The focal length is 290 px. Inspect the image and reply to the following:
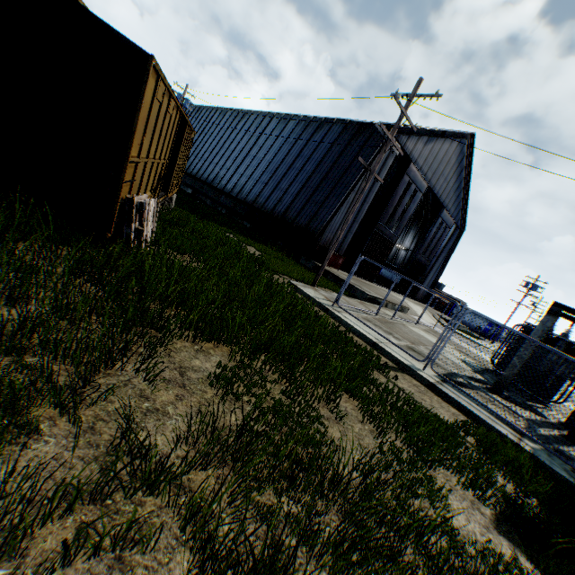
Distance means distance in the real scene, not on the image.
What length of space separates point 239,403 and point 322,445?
113cm

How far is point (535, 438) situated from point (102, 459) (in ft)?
31.5

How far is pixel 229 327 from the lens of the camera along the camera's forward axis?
5.03 m

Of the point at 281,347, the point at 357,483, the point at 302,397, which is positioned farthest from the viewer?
the point at 281,347

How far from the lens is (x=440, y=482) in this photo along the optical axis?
3.94 metres

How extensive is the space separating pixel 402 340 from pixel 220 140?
32.9 m

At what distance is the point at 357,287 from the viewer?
56.6 feet

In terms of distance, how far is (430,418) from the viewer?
528 centimetres

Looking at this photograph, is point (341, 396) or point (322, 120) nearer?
point (341, 396)

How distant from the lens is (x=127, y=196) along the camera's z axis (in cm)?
570

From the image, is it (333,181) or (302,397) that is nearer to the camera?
(302,397)

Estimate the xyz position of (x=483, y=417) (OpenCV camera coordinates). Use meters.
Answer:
(4.74, 3.14, 6.95)

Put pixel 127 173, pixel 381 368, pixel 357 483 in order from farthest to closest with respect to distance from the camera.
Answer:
pixel 381 368 > pixel 127 173 > pixel 357 483

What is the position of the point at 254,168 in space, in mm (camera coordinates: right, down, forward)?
(-3178, -11536, 27859)

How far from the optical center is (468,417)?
6.99 m

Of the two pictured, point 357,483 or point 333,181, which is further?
point 333,181

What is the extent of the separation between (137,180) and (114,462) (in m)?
6.36

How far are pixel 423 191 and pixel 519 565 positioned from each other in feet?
93.8

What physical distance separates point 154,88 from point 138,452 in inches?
244

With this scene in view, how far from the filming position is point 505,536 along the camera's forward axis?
353cm

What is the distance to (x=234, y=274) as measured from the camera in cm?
712

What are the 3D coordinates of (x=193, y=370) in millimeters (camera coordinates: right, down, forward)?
(-1204, 1065, 3686)

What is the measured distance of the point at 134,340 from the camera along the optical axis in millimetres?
3699
